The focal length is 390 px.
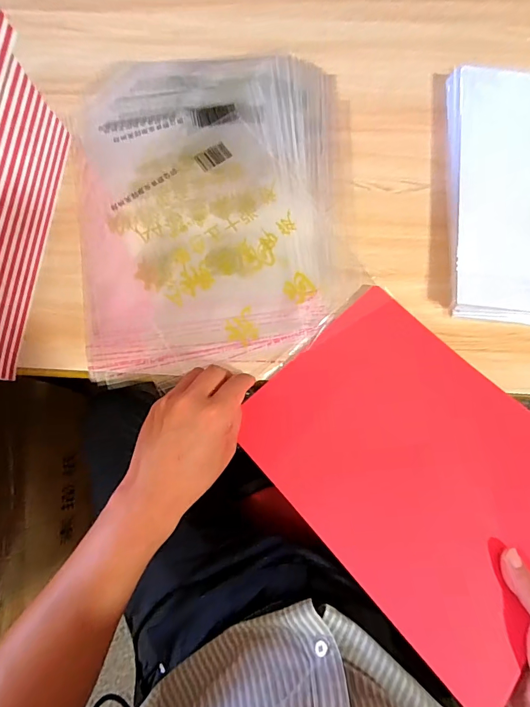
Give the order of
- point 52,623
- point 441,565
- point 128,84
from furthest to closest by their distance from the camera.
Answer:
point 128,84, point 441,565, point 52,623

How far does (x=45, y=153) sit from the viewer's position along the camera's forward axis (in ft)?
1.377

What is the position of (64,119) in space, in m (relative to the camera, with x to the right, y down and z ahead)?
(-0.234, -0.274, 0.457)

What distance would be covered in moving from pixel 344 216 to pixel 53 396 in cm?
79.8

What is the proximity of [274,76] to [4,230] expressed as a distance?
1.173ft

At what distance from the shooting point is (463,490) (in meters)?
0.344

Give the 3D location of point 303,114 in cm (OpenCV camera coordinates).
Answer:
(4.6, -28.4, 46.5)

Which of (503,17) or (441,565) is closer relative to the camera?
(441,565)

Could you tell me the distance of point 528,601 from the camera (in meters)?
0.295

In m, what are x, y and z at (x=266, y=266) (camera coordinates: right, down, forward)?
(0.001, -0.092, 0.417)

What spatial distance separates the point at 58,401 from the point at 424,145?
90.0 cm

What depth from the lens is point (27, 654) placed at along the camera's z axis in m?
0.267

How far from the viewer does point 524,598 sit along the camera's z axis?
0.298 metres

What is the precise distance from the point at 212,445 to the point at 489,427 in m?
0.245

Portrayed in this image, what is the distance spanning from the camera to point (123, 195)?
0.441 m

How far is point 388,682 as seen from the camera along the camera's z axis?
1.052 ft

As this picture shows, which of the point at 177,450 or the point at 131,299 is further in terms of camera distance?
the point at 131,299

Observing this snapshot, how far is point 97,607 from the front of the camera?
28.2 centimetres

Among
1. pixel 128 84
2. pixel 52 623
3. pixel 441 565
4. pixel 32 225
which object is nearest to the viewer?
pixel 52 623

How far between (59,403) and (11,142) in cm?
69.3

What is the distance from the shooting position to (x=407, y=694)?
31.6 centimetres

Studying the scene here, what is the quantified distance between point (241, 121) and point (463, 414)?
40.5cm

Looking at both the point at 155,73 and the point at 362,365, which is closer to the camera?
the point at 362,365
